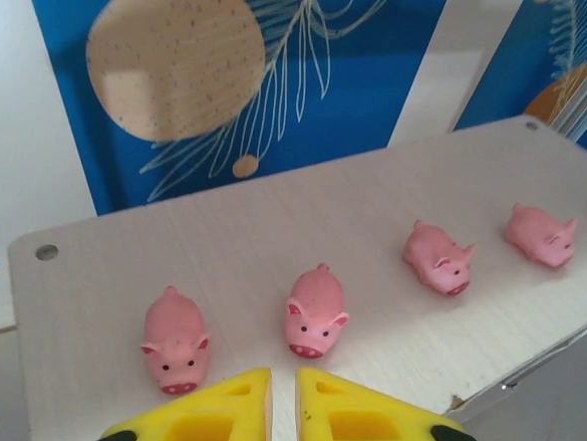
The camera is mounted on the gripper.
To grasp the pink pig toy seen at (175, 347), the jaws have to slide left.
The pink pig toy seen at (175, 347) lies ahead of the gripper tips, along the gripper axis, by 7.1 cm.
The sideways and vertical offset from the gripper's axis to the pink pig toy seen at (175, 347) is 4.9 cm left and 5.0 cm down.
